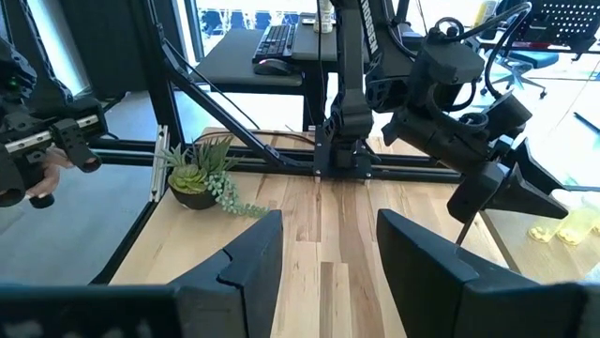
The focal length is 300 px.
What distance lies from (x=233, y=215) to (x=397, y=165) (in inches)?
14.80

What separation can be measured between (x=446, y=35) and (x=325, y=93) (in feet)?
2.08

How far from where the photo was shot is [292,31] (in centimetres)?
126.8

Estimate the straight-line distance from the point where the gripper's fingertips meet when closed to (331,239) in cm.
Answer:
43.6

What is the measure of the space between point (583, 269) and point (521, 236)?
0.201 ft

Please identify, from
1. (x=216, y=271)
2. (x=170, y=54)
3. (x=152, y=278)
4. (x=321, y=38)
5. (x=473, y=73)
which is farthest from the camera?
(x=321, y=38)

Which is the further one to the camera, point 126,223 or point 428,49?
point 126,223

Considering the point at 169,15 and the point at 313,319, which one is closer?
the point at 313,319

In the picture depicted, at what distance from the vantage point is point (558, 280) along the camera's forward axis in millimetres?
313

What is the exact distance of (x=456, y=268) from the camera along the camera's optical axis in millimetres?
64

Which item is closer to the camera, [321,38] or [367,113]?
[367,113]

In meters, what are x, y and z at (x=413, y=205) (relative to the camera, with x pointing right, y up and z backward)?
(0.216, -0.072, -0.608)

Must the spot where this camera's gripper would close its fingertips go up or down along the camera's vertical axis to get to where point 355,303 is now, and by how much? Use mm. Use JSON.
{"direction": "down", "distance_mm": 177}

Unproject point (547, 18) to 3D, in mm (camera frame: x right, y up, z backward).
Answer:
(1427, 891, -1782)

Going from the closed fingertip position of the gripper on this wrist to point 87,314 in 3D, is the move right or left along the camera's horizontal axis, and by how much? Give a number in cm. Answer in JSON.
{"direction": "left", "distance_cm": 3.6}

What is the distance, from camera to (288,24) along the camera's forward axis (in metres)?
1.35

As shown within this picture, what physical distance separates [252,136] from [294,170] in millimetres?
117

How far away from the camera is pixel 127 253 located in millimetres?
489

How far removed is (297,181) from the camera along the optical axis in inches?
25.78

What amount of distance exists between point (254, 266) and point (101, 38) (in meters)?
3.22

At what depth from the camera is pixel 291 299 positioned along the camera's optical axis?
0.44 meters

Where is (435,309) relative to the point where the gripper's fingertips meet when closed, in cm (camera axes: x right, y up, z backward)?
(1.9, -1.3, 4.1)

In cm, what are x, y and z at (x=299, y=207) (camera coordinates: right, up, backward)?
(-1.2, -7.6, -59.2)

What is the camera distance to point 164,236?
52.2 centimetres

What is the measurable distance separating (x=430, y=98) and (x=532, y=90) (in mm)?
3701

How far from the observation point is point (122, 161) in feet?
2.21

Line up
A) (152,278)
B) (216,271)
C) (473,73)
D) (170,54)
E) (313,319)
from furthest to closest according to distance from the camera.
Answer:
(170,54) → (152,278) → (313,319) → (473,73) → (216,271)
